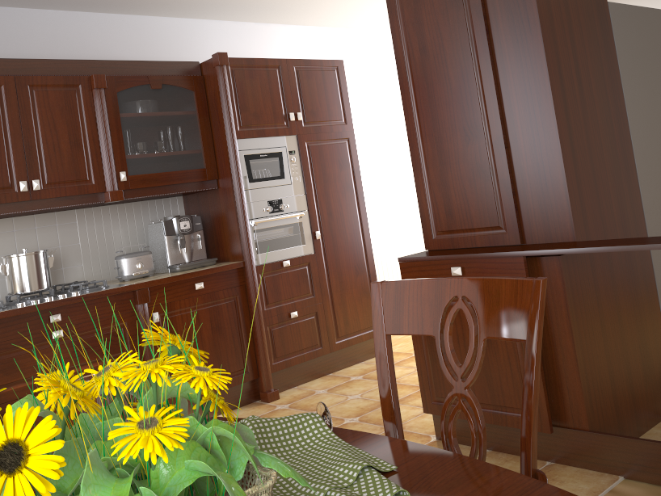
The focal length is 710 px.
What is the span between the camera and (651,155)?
3116 mm

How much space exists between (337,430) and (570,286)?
1.76 metres

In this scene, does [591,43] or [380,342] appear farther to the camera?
[591,43]

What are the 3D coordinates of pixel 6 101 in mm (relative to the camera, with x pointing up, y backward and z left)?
(723, -3481, 1599)

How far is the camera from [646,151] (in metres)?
3.08

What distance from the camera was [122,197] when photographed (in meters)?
3.81

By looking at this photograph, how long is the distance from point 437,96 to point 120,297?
1.91 meters

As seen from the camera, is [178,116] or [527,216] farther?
[178,116]

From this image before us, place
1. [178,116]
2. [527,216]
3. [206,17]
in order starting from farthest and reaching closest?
[206,17], [178,116], [527,216]

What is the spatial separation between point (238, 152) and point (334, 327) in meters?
1.29

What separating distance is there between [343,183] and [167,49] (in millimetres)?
1453

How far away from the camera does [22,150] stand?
11.6ft

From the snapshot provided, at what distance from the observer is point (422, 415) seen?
139 inches

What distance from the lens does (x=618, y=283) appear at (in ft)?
9.31

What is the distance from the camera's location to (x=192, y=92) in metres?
4.17

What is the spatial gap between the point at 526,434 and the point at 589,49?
2253 millimetres

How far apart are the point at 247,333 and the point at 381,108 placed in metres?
2.49

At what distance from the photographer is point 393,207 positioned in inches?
231

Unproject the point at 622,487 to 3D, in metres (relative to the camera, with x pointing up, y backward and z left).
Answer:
(-0.79, -2.48, -0.98)

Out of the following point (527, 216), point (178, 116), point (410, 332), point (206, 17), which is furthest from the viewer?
point (206, 17)

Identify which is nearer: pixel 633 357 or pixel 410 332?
pixel 410 332

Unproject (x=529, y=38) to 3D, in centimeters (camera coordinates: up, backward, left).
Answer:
(80, -265, -76)

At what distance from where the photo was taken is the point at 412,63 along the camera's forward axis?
3.07 metres
